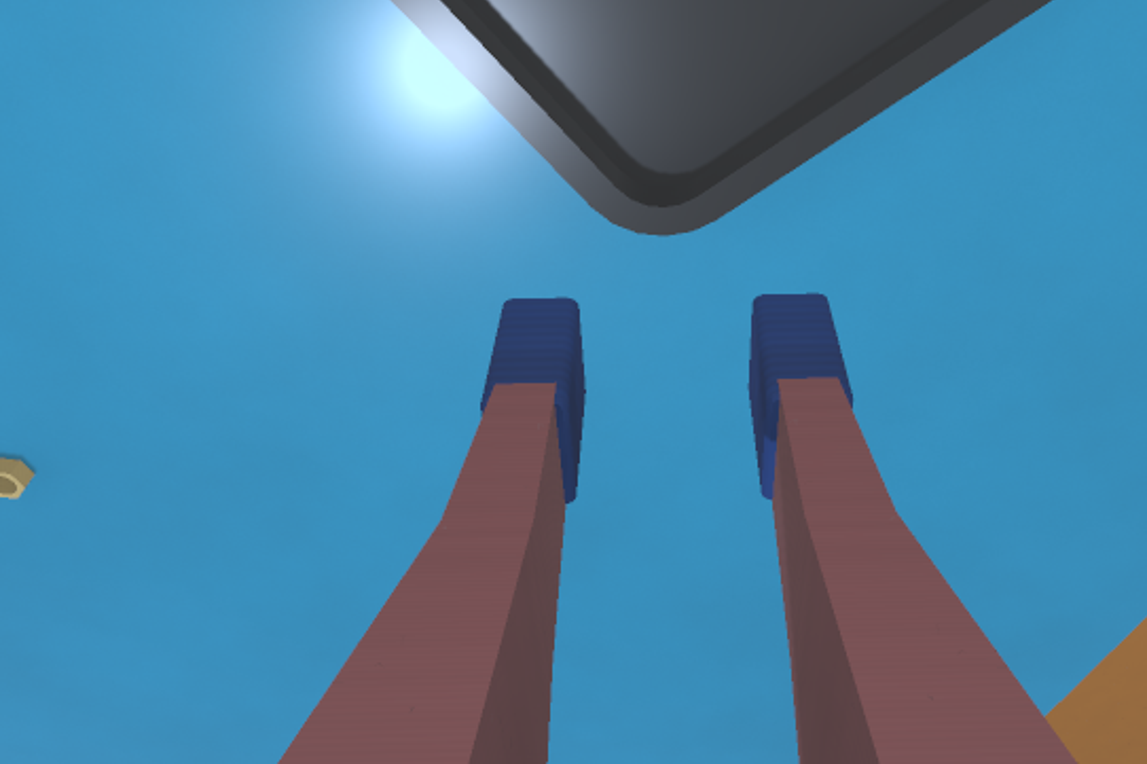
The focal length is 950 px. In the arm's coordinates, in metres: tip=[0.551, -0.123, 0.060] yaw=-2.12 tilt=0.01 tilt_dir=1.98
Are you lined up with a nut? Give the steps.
Nut: pixel (13, 477)
Going straight down, the gripper lands at: (664, 30)
Offset right in the picture ~ -0.173 m
Offset up in the picture ~ -0.119 m
Picture right, in the arm's axes = (cos(yaw), sin(yaw)) = (cos(-2.12), sin(-2.12)) = (-0.522, -0.853)
Picture up, in the arm's axes = (-sin(yaw), cos(yaw)) = (0.853, -0.522)
Move = offset right * picture right + offset up * picture up = -0.173 * (-0.522, -0.853) + (-0.119) * (0.853, -0.522) = (-0.011, 0.210) m
Goal = tip + move = (0.551, -0.123) + (-0.011, 0.210) = (0.540, 0.087) m
Length of the move = sqrt((-0.011)**2 + 0.210**2) = 0.210 m
Lined up (within 0.02 m)? 0.210 >= 0.02, so no
